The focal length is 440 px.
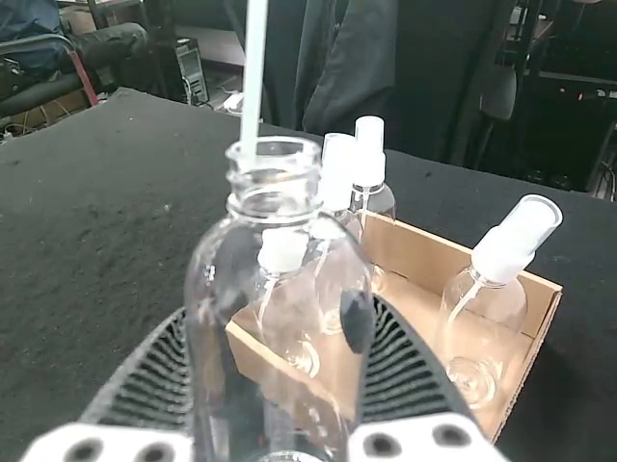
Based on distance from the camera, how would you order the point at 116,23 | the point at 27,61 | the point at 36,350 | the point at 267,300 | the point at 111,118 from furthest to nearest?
the point at 116,23 → the point at 27,61 → the point at 111,118 → the point at 36,350 → the point at 267,300

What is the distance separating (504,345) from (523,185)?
236 mm

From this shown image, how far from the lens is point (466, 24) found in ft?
2.19

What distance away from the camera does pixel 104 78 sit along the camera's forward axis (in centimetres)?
183.1

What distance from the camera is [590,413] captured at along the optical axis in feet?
0.82

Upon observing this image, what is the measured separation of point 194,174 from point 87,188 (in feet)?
0.37

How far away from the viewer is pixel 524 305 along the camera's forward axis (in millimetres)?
221

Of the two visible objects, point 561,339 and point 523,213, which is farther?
point 561,339

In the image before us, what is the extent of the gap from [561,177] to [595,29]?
1.643 ft

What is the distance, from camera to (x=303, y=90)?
754 millimetres

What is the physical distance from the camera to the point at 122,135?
21.43 inches

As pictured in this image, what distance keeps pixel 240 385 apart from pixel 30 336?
0.29m

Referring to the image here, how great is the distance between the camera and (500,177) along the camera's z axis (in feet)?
1.41

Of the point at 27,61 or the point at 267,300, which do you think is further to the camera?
the point at 27,61

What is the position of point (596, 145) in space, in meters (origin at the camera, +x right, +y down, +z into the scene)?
(1.010, -0.278, 1.509)

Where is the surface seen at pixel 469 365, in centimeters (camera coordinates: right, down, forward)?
(9.3, 7.8, 24.6)

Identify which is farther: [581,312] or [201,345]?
[581,312]

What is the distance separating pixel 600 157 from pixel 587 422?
1.59 m

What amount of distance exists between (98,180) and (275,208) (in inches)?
17.01

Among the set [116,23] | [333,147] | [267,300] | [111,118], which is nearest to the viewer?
[267,300]

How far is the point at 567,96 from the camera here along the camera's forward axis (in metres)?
1.44

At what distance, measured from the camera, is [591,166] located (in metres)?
1.55

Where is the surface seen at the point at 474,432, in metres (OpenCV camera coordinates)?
(0.030, 0.036, 0.077)
